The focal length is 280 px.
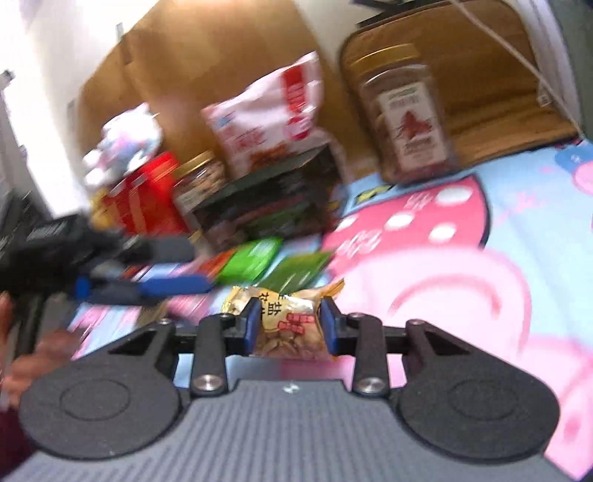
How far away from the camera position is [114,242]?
139 mm

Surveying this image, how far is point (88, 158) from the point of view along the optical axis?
21.10 inches

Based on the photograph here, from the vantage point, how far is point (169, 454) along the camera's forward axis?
1.34 inches

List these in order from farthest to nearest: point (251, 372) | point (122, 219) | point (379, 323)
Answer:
point (122, 219)
point (251, 372)
point (379, 323)

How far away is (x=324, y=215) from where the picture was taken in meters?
0.319

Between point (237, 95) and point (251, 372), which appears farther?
point (237, 95)

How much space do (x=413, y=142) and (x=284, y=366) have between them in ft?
0.919

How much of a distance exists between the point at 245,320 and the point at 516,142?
0.400 meters

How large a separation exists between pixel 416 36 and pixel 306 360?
18.90 inches

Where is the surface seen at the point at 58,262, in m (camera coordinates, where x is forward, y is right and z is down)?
(0.135, -0.155, 0.015)

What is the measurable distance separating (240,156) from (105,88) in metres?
0.486

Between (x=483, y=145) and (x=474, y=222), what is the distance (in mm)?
194

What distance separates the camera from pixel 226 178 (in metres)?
0.539

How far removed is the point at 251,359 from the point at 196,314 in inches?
3.73

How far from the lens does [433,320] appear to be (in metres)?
0.155

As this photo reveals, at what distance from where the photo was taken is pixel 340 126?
462 millimetres

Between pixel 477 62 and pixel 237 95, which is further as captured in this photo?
pixel 237 95

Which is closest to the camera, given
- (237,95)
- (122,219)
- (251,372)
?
(251,372)

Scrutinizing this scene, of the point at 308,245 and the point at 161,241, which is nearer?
the point at 161,241

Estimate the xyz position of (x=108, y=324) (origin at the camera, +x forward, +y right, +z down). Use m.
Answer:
(0.393, -0.322, 0.149)

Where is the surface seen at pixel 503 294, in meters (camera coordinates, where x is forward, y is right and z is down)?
(0.137, 0.137, 0.036)

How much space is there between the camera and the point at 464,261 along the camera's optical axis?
18.0 centimetres

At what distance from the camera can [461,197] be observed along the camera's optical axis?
0.248 metres
